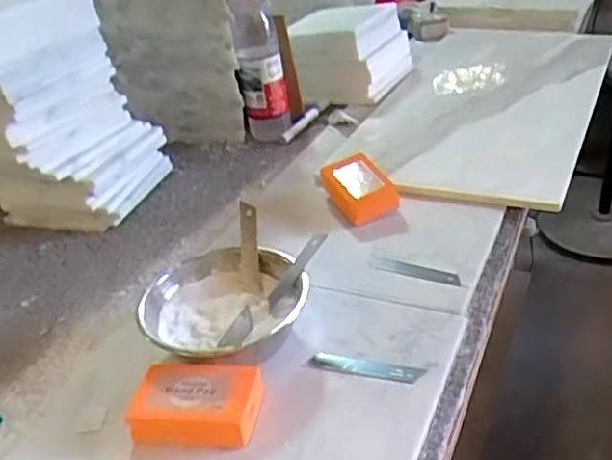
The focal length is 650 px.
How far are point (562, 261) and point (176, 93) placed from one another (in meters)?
1.384

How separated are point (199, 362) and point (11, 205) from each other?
0.464m

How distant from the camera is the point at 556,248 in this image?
1975mm

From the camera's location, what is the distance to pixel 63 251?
0.807 metres

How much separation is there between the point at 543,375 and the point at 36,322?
4.194 ft

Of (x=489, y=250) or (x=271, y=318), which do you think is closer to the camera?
(x=271, y=318)

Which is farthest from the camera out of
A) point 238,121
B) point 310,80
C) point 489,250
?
point 310,80

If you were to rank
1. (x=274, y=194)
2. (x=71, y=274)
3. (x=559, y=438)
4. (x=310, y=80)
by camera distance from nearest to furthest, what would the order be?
(x=71, y=274)
(x=274, y=194)
(x=310, y=80)
(x=559, y=438)

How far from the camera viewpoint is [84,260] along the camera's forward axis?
781mm

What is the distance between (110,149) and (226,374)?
0.437 metres

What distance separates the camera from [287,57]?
101.6 cm

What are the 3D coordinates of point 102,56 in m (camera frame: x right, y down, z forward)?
(-0.254, -0.217, 0.840)

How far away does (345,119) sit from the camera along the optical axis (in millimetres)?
1002

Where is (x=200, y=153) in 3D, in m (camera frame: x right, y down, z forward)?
(-0.159, -0.115, 1.003)

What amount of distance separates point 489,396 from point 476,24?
0.855 meters

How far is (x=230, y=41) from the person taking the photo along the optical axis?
0.949 m

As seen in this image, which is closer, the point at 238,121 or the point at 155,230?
the point at 155,230

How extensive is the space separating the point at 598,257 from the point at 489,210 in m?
1.369

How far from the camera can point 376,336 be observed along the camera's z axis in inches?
22.77

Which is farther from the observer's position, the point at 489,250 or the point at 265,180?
the point at 265,180

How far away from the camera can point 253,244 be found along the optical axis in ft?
2.099

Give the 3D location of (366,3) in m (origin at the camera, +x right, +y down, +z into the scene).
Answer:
(0.127, -0.470, 1.362)

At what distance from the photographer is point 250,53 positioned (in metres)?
1.019
